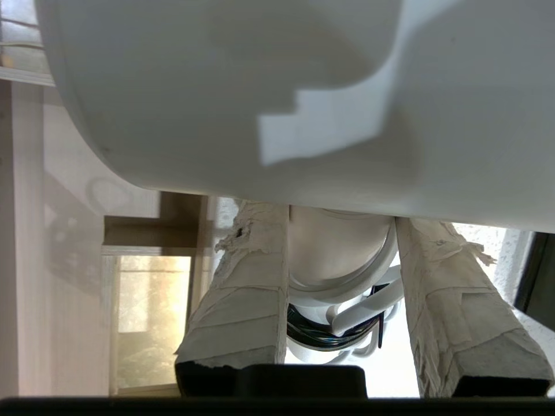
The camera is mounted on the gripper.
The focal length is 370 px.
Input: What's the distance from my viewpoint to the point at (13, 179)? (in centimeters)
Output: 73.4 cm
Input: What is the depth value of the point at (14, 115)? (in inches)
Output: 28.1 in
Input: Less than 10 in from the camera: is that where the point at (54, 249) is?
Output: no
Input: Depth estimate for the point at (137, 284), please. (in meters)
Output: 0.888 m
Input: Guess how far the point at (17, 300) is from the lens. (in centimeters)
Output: 76.4 cm
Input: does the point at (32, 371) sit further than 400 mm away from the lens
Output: yes
